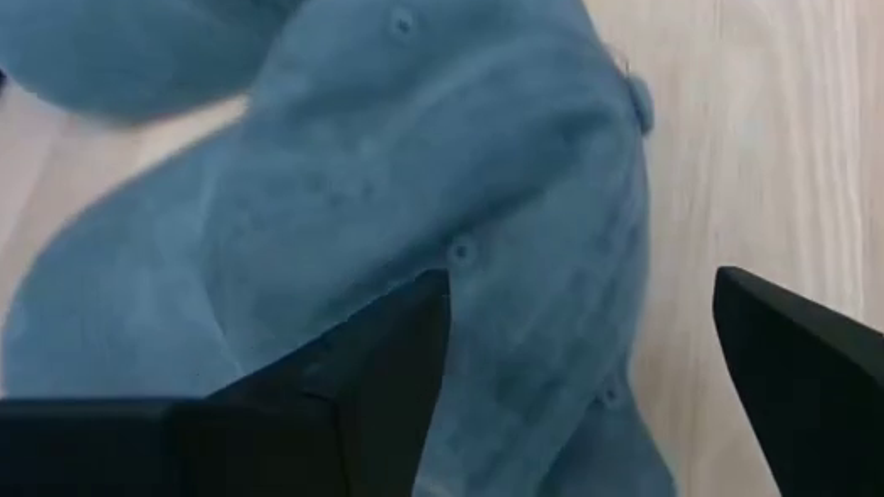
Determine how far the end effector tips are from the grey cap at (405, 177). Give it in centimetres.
About 5.0 centimetres straight-line.
